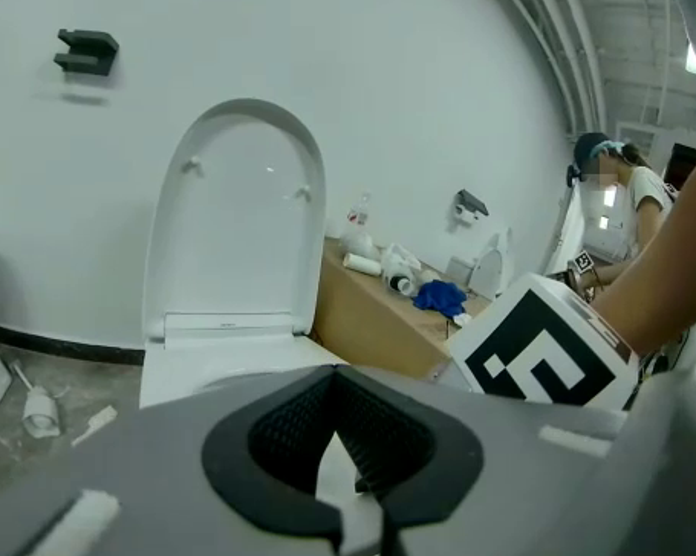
Is the surface at (485, 211) at less than 200 cm from the camera?
Yes
Is the surface at (487, 339) at less than 5.1 cm from the camera?
No
Is the surface at (467, 365) at less than 20 cm from the camera?
Yes
Is the surface at (277, 335) at less than 42 cm from the camera?
No
Is the surface at (263, 289) at less than 42 cm from the camera?
No
Is the surface at (202, 133) at less than 63 cm from the camera?
Yes
